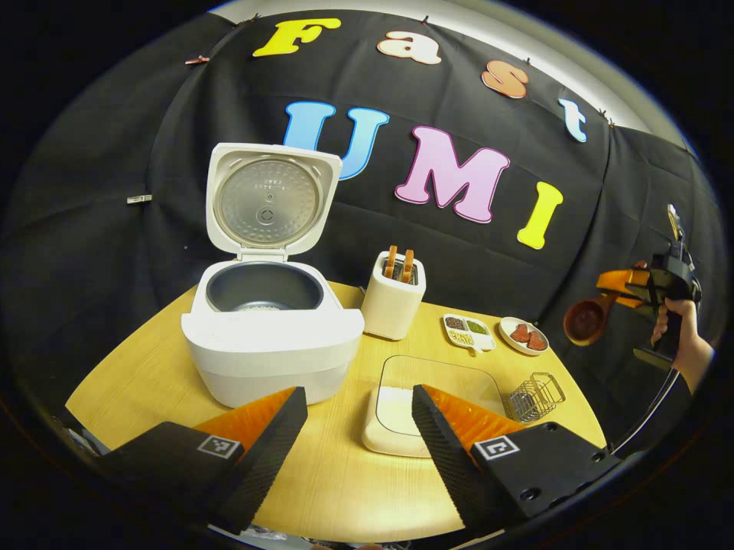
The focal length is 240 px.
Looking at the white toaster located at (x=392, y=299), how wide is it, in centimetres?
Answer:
12.6
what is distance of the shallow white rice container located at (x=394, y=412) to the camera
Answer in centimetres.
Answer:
35.1
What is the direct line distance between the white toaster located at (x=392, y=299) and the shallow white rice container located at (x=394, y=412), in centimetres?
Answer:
26.5
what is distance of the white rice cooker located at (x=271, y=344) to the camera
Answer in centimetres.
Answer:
23.5
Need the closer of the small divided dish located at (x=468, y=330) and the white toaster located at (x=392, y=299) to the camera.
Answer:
white toaster
